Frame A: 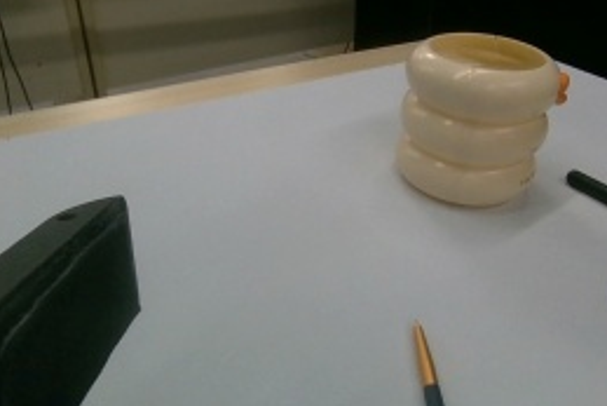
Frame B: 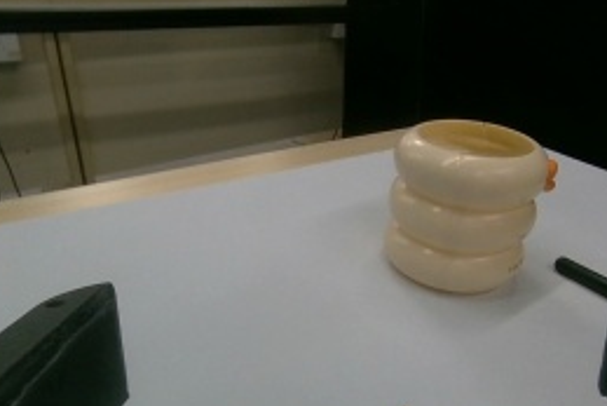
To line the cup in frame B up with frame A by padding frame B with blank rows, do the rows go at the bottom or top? bottom
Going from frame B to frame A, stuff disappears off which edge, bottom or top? top
